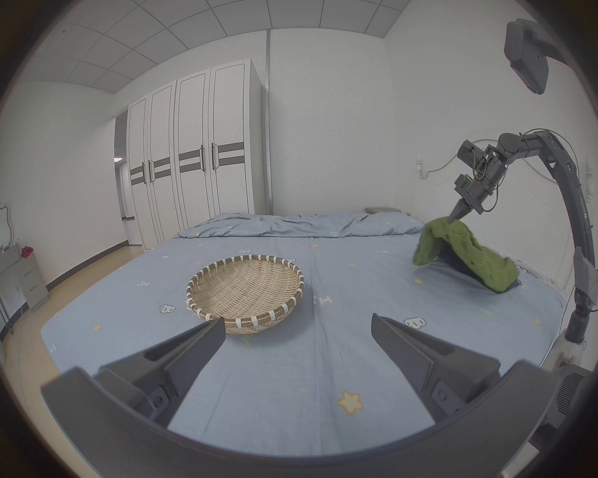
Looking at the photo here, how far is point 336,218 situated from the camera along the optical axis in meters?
1.032

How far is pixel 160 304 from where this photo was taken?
34.8 centimetres

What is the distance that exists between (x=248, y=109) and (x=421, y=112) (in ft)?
5.209

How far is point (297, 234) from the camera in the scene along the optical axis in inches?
35.24

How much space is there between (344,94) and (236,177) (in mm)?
1596

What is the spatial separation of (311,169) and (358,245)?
1325 mm

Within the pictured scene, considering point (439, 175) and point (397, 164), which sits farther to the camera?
point (397, 164)

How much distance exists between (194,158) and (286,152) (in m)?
0.977

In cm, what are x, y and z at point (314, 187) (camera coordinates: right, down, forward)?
(17.4, -60.4, 183.7)

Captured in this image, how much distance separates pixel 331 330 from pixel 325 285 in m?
0.160

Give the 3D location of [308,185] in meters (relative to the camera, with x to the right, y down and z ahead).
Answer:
(0.111, -0.631, 1.828)

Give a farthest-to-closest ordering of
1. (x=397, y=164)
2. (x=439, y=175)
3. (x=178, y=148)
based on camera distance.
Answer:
(x=397, y=164)
(x=178, y=148)
(x=439, y=175)

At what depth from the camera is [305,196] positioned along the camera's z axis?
1.871 m

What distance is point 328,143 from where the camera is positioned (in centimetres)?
167.5

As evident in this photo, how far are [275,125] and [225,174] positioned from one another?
0.874 metres

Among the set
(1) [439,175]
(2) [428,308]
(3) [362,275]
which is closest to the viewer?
(2) [428,308]

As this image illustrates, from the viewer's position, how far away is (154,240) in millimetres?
1504

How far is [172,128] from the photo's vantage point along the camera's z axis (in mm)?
1114

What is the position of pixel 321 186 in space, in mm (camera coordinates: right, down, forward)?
(261, -623, 1832)

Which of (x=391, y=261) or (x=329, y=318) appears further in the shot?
(x=391, y=261)

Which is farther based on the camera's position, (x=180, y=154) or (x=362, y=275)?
(x=180, y=154)

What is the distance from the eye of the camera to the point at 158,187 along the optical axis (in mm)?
1298

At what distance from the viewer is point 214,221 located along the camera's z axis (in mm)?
1078
